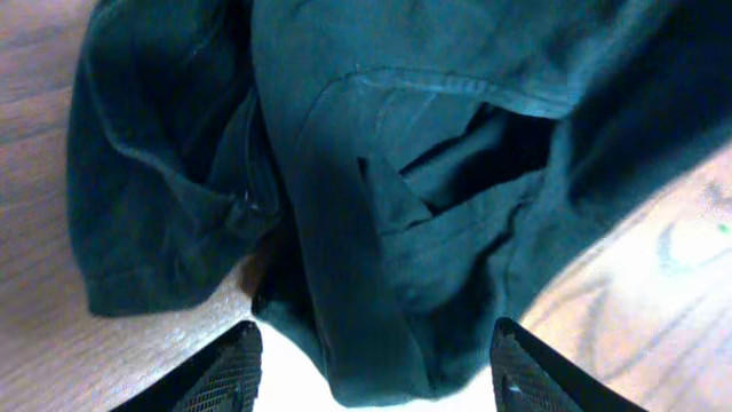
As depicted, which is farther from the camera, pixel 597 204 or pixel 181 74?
pixel 597 204

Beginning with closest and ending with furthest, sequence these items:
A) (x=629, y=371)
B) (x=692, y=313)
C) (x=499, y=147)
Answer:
(x=499, y=147) < (x=629, y=371) < (x=692, y=313)

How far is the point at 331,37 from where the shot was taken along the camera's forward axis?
136 millimetres

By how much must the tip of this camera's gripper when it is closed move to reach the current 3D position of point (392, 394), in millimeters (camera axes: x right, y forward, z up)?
(10, 47, -38)

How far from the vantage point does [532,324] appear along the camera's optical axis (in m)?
0.197

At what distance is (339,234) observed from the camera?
0.454 feet

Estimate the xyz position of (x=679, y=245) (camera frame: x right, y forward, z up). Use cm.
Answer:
(20.8, 24.6, -2.6)

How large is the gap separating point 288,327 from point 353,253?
0.042 m

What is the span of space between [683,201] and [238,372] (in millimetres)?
300

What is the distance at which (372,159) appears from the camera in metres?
0.164

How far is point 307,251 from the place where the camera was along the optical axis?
137 millimetres

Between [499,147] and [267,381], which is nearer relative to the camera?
[267,381]

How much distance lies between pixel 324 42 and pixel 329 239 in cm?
7.2

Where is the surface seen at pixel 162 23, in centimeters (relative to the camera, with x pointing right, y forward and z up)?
(-8.1, 14.4, 7.2)

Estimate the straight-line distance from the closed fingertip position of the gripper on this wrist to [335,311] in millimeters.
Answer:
43

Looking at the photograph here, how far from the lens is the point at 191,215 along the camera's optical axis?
0.456ft

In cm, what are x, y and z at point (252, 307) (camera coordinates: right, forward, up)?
(-4.7, 14.9, -4.0)

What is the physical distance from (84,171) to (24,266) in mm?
38

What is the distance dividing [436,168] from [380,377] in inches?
3.84

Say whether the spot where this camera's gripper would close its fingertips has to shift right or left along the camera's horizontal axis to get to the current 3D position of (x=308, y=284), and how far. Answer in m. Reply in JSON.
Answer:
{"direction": "left", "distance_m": 0.022}

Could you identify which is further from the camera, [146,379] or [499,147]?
[499,147]

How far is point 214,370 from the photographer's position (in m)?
0.069

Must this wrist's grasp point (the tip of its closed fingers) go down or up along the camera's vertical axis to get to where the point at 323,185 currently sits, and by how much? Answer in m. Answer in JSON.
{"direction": "up", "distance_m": 0.041}

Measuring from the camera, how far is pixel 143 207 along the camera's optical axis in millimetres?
138

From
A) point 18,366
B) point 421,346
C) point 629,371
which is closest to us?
point 18,366

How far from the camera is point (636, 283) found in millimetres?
228

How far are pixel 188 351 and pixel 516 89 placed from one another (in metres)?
0.177
